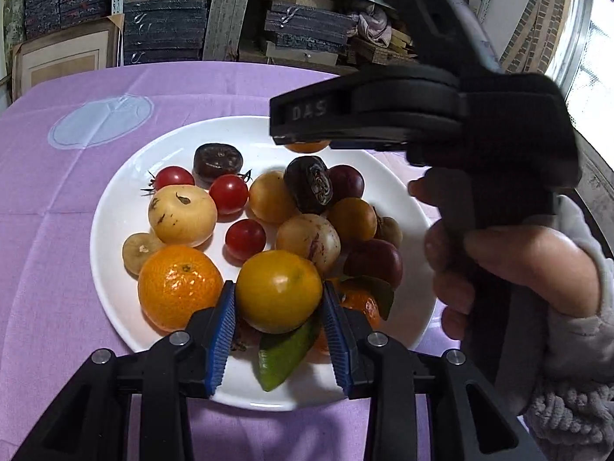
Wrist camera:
[request] If the two objects switched spots, which would shift left in the camera's view, the large orange @ (179, 281) or the yellow fruit @ (278, 285)?
[reply] The yellow fruit
[request] Which way, right or left, should the view swing so the shot moves off the yellow fruit @ (278, 285) and onto the large orange @ (179, 281)?
[reply] Left
[request] If you stood in front of the camera looking at it, would the white plate @ (121, 212) be on your right?
[reply] Yes
